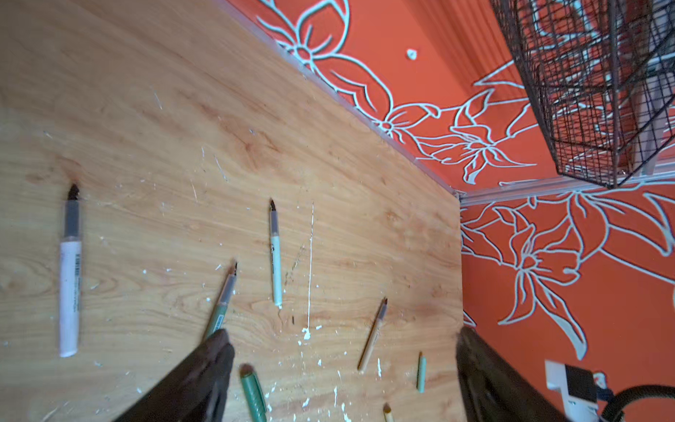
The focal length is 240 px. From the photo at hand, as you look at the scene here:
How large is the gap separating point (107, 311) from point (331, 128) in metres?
0.352

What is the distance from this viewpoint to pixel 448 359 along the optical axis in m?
0.606

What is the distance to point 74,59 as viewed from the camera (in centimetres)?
21.3

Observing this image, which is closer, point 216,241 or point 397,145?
point 216,241

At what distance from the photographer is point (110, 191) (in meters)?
0.221

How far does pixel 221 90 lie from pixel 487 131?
20.57 inches

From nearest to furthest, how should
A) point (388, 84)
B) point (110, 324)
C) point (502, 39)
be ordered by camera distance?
point (110, 324) → point (502, 39) → point (388, 84)

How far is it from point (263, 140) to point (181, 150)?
0.101 meters

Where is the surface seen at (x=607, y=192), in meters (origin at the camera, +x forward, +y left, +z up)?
(0.604, -0.681, 0.043)

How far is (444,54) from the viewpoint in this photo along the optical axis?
37.3 cm

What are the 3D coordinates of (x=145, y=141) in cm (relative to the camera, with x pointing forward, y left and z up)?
(24.2, 19.0, 6.4)

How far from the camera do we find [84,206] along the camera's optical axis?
20.9 cm

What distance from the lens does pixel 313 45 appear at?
38.4 centimetres

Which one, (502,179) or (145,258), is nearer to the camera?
(145,258)

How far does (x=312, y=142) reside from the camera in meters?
0.388

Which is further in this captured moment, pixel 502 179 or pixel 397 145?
pixel 502 179

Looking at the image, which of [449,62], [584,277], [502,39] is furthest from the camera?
[584,277]

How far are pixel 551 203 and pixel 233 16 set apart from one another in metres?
0.856

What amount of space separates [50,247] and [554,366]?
540 millimetres

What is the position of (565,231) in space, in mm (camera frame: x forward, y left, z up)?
(646, -607, -50)

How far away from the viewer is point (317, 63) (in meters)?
0.414

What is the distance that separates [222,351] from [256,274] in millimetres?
227

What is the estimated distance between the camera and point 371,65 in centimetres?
40.7
